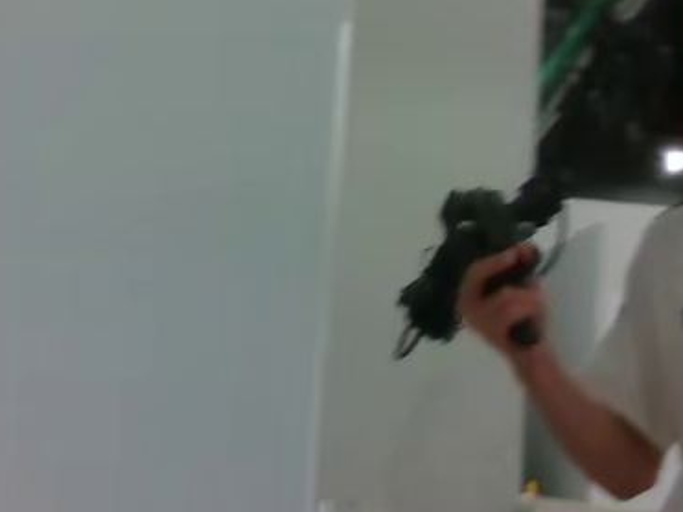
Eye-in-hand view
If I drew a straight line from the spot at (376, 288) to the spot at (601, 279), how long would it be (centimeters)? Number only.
106.0
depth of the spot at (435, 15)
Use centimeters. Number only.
199.1
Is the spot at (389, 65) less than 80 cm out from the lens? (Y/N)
N
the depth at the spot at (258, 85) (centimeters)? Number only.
90.7
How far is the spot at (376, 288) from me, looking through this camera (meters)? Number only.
1.911
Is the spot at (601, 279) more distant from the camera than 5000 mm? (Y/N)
N
